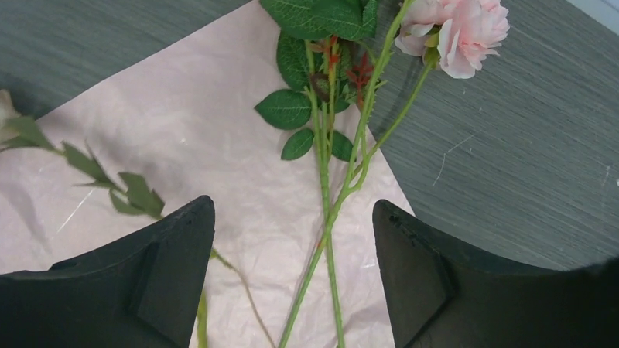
Operator: how much left or right till im lined up with the flower at 456,18
A: right: 10.7 cm
B: left: 10.7 cm
Robot: A: right: 10.7 cm
Operator: Along the approach direction, how far is the flower at 456,18 past the fingertips?
A: 13.2 cm
B: 24.2 cm
Robot: A: 13.2 cm
